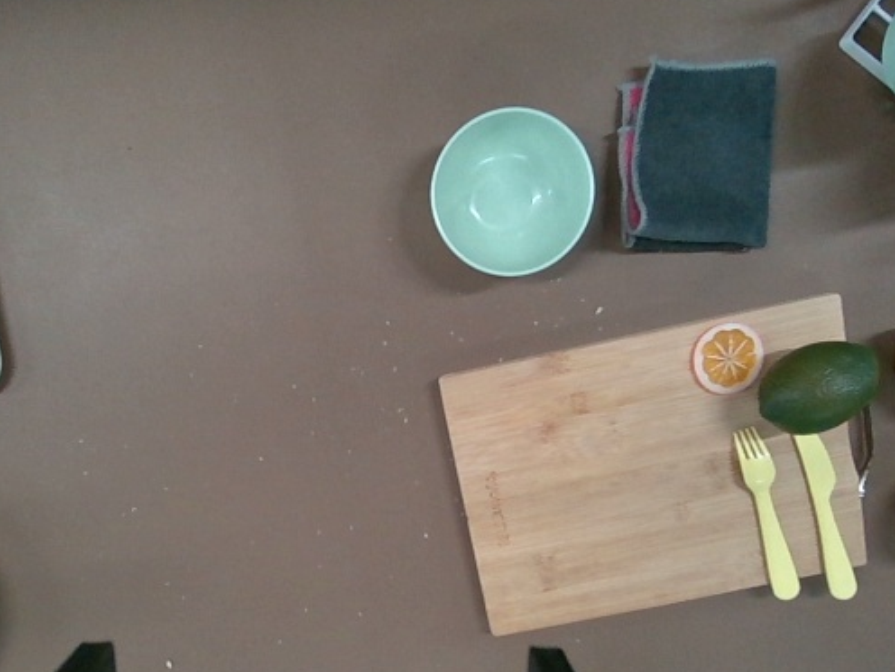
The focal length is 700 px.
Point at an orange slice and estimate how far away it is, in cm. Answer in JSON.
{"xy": [729, 356], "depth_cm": 56.2}
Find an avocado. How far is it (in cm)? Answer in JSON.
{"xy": [820, 385], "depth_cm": 51.0}
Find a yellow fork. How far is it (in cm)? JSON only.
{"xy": [765, 512], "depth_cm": 58.5}
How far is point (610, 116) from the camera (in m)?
0.549
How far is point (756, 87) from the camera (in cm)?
52.8
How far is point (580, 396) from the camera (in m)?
0.577
